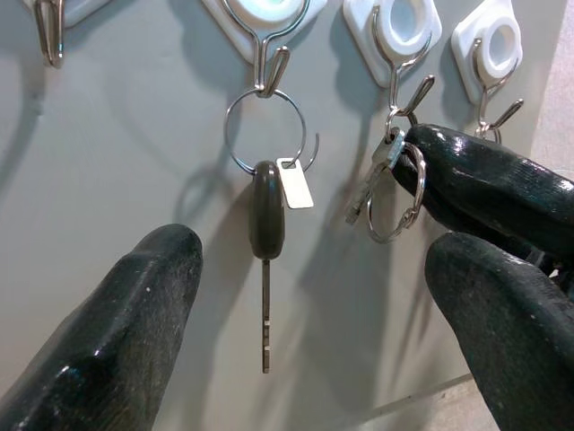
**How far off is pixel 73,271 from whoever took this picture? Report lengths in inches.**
It's roughly 4.4in from the lens.

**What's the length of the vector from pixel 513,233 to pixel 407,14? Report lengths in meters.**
Around 0.095m.

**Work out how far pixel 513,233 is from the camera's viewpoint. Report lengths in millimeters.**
129mm or so.

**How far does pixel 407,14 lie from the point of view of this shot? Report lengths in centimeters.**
Looks like 14.8cm.

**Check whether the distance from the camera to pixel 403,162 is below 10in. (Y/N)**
Y

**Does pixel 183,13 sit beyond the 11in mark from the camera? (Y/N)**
N

